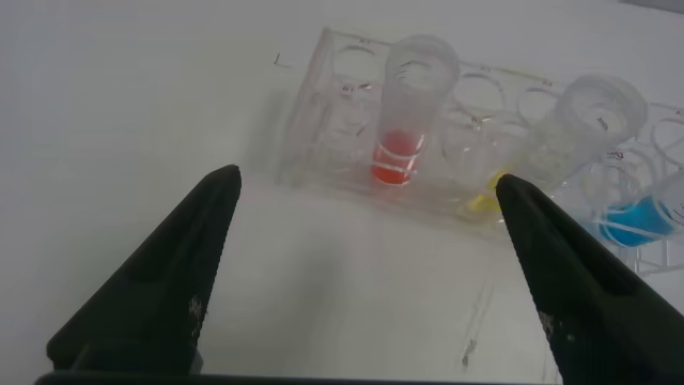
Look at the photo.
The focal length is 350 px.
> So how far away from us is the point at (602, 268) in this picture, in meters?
0.078 meters.
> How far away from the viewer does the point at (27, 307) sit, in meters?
0.221 meters.
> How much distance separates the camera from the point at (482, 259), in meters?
0.234 meters.
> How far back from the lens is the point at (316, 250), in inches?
9.3 inches.
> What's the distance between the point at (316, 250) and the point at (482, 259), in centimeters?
11.2 centimeters.
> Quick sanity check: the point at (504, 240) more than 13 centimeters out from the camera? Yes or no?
Yes.
